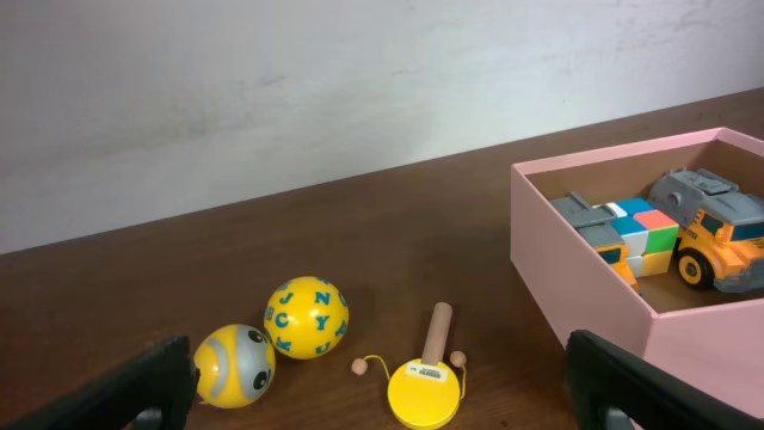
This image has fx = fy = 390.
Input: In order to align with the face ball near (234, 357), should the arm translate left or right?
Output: left
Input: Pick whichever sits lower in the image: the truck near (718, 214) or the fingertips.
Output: the fingertips
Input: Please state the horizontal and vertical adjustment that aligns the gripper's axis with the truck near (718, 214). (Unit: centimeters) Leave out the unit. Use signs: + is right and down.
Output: [25.2, 5.4]
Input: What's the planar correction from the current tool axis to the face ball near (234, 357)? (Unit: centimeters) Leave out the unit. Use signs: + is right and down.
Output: [-10.0, 12.9]
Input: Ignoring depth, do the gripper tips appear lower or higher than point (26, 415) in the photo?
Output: higher
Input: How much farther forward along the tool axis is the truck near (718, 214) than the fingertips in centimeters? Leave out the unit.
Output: 19.0
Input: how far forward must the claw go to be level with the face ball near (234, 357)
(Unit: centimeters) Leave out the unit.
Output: 12.1
